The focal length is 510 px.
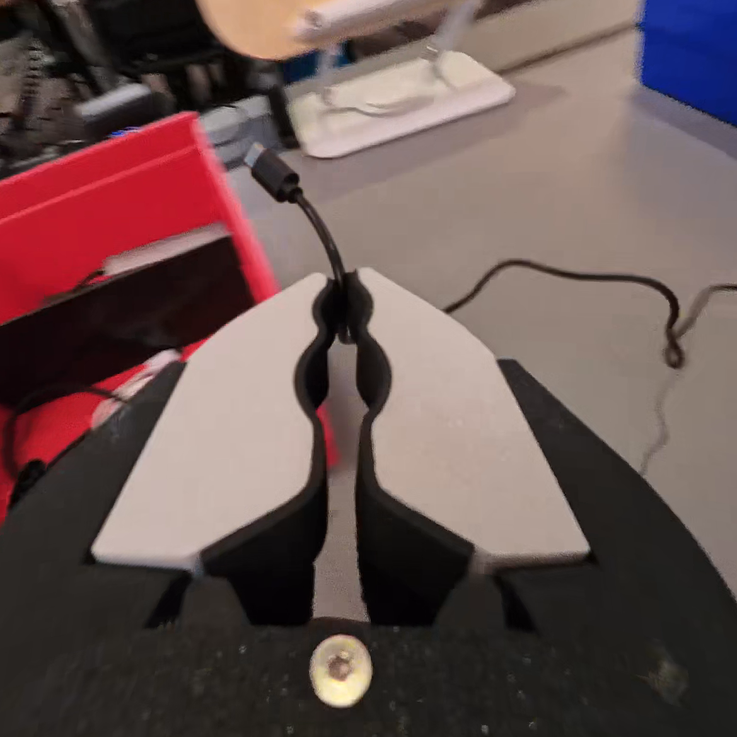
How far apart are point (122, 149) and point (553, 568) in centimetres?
42.1

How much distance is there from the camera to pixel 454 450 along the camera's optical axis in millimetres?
79

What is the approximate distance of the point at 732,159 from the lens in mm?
383

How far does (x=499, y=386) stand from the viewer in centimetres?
9.1

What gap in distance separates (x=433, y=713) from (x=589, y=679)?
0.015 m

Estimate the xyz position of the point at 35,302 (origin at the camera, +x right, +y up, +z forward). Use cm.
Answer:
(-28.6, 6.0, 42.1)

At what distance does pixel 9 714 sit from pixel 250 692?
2.2 centimetres

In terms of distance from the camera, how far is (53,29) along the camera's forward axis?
1947 mm

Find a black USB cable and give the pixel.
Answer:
(562, 277)

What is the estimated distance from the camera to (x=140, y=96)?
471 millimetres

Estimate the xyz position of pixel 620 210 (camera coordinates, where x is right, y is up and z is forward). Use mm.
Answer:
(185, 120, 371)

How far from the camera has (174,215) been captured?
41.7cm

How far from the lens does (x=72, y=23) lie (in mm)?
2141

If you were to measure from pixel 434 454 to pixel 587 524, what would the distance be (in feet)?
0.072

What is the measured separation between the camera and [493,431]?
0.083m
